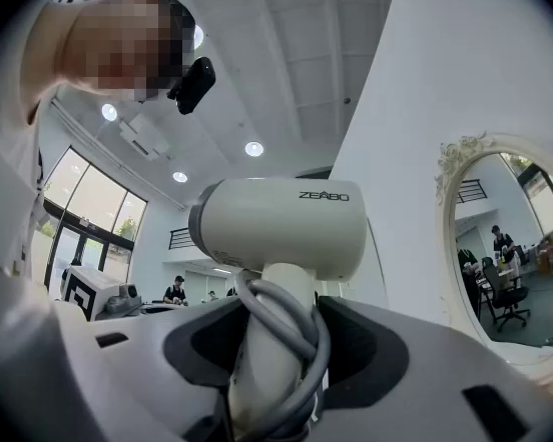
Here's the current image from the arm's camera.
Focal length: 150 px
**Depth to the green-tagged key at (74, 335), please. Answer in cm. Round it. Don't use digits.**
Can't see any green-tagged key

**How much distance separates the camera from the spot at (278, 263) in cm? Round it. Don't use digits.**
Ten centimetres

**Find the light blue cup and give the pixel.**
Light blue cup not visible

